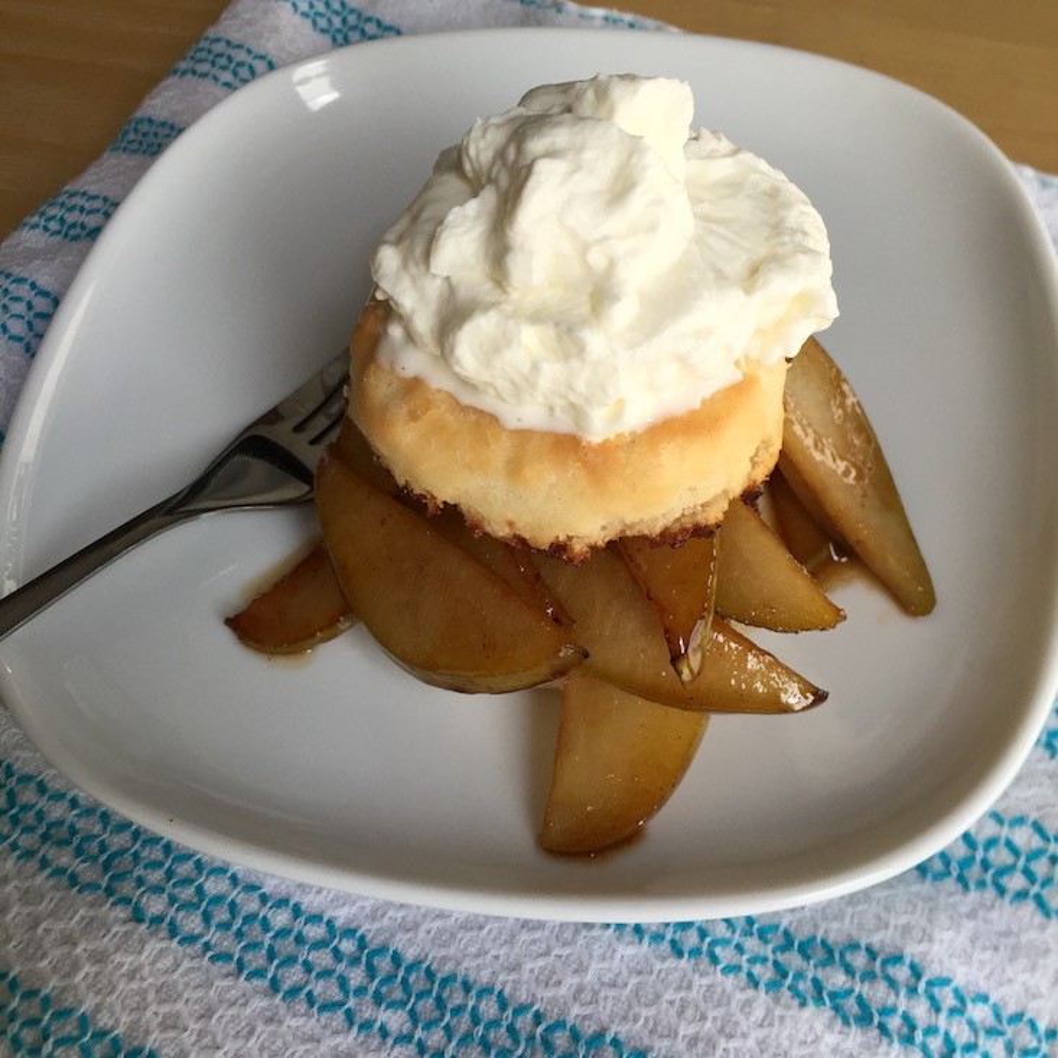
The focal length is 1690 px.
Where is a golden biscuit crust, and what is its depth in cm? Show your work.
Pixel: (566, 466)
Edges: (363, 432), (765, 475)
Size in the image = √((765 − 363)² + (475 − 432)²) = 404 px
True size ≈ 6.8 cm
Depth = focal length × true size / size in the image = 1690 × 6.8 / 404 = 28.4 cm
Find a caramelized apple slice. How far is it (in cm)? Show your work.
Pixel: (645, 645)
Edges: (536, 559), (801, 709)
Size in the image = √((801 − 536)² + (709 − 559)²) = 305 px
True size ≈ 5.3 cm
Depth = focal length × true size / size in the image = 1690 × 5.3 / 305 = 29.4 cm
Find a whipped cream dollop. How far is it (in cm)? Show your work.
Pixel: (601, 261)
Edges: (376, 283), (826, 240)
Size in the image = √((826 − 376)² + (283 − 240)²) = 452 px
True size ≈ 7.2 cm
Depth = focal length × true size / size in the image = 1690 × 7.2 / 452 = 26.9 cm
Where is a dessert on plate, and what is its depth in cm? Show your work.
Pixel: (598, 445)
Edges: (580, 849), (615, 81)
Size in the image = √((615 − 580)² + (849 − 81)²) = 769 px
True size ≈ 12.9 cm
Depth = focal length × true size / size in the image = 1690 × 12.9 / 769 = 28.3 cm
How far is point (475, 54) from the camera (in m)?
0.38
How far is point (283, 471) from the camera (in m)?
0.33
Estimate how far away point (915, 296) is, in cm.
35.0
